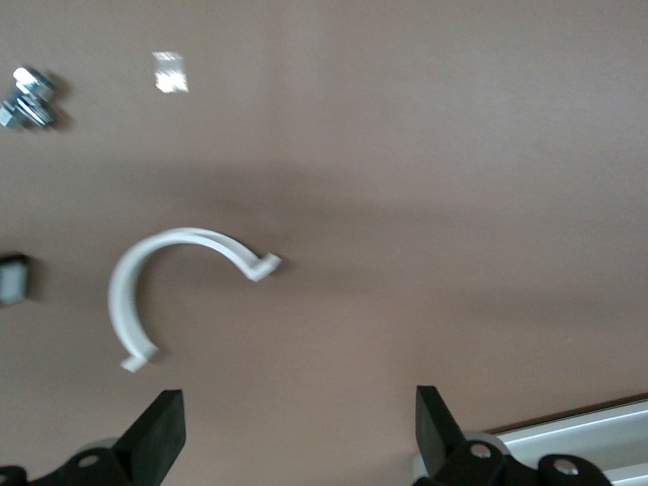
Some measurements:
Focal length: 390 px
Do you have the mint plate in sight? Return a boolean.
False
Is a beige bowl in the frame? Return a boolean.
False
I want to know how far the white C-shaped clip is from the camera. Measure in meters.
~0.388 m.
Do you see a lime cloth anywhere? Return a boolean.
False
